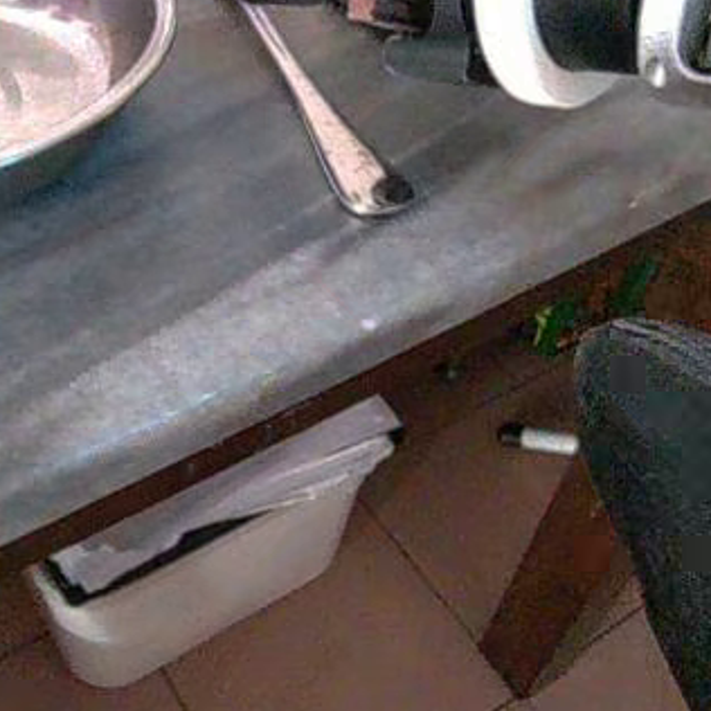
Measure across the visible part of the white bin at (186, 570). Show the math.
Real size ≈ 28.7 cm
Edges: (54, 636), (363, 483)
Size in pixels = √((363 − 54)² + (636 − 483)²) = 345 px
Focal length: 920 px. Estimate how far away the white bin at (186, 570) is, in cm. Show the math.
Distance = focal length × real size / size in pixels = 920 × 28.7 / 345 = 76.5 cm
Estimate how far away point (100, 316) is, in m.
0.20
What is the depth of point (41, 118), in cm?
25.9
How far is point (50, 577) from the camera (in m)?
0.68
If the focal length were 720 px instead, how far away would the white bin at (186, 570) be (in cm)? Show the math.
Distance = focal length × real size / size in pixels = 720 × 28.7 / 345 = 59.9 cm
